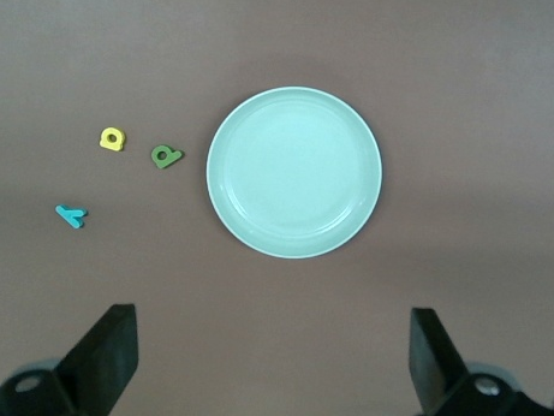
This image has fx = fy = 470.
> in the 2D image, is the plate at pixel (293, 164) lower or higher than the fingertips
Higher
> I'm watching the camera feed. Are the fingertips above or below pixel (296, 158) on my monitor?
Below
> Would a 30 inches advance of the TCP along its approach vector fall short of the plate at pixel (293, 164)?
No
